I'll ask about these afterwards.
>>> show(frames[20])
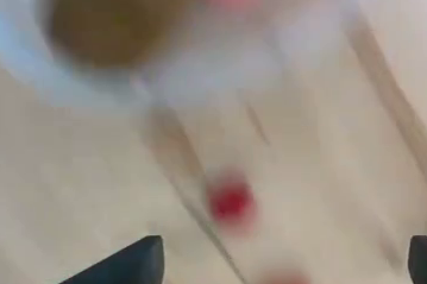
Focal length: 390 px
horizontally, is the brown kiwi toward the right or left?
left
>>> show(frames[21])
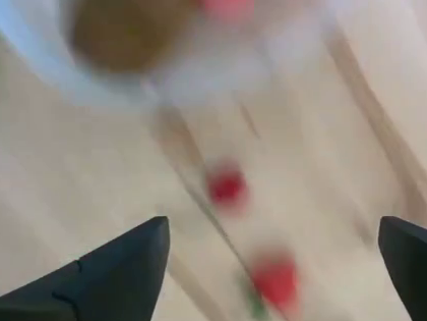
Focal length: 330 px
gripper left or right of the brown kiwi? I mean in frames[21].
right
